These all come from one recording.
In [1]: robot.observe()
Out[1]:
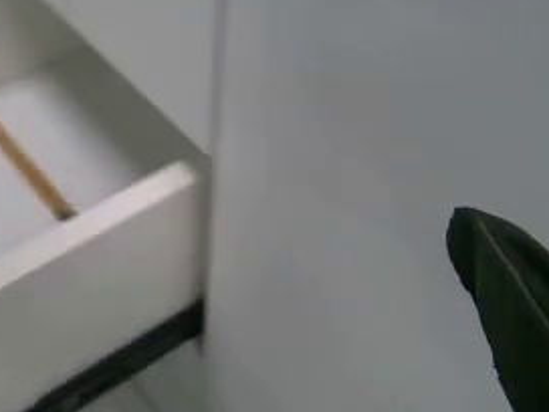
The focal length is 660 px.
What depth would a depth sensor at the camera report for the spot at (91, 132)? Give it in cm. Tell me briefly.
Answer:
Looks like 60.6 centimetres.
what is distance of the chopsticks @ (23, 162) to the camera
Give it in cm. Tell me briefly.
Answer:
Roughly 58.3 centimetres from the viewpoint.
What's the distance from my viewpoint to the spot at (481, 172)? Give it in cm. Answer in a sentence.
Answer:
That's 21.2 centimetres.
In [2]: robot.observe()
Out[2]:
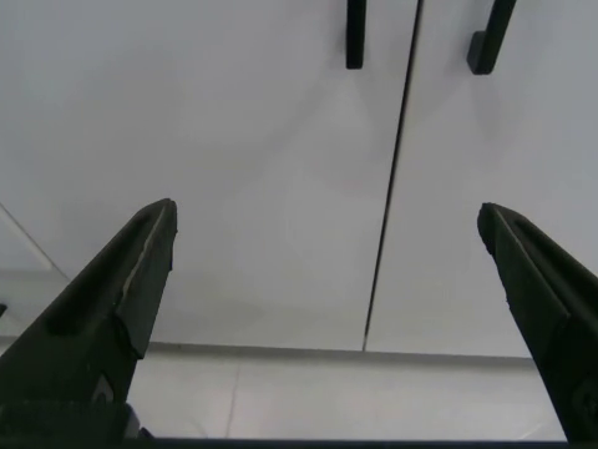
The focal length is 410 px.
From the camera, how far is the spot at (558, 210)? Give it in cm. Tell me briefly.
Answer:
Roughly 33.9 centimetres.
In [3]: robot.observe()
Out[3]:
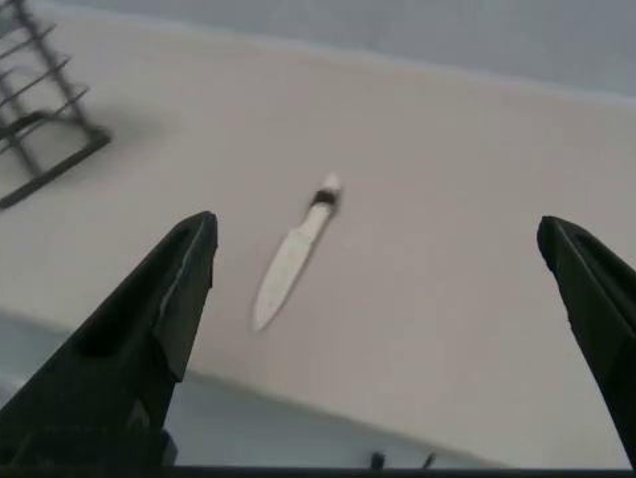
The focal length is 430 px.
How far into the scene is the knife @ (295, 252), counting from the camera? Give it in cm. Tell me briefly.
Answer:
Somewhere near 41.7 centimetres.
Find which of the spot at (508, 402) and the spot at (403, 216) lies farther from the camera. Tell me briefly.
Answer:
The spot at (403, 216), I'd say.
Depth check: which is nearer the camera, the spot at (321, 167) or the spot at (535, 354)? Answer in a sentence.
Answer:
The spot at (535, 354) is closer.
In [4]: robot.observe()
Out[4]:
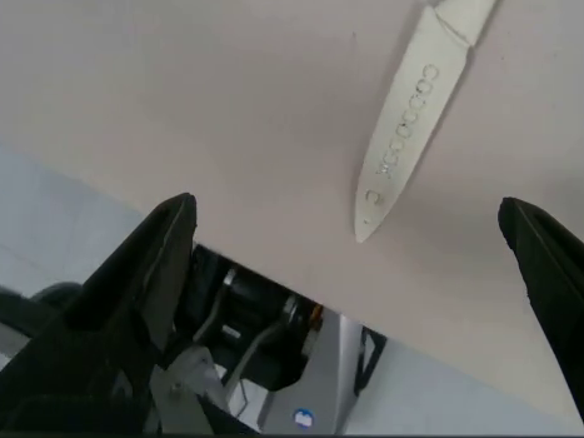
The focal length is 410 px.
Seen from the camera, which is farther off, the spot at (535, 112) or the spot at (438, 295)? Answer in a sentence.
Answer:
That would be the spot at (438, 295).
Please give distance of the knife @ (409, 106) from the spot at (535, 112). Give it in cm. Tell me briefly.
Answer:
About 6.4 centimetres apart.
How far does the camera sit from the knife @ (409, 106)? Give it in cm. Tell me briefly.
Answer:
Close to 21.5 centimetres.
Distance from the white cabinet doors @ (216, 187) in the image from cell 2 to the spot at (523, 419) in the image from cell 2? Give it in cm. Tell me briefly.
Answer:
Just about 50.4 centimetres.
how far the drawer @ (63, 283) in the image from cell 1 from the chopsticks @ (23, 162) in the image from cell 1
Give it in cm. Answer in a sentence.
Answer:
The distance is about 26.3 centimetres.
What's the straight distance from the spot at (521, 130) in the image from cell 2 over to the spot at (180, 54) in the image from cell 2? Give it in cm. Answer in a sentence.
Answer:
I get 24.6 centimetres.
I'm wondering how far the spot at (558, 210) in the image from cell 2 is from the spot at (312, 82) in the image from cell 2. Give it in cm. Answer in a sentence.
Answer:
It comes to 23.2 centimetres.
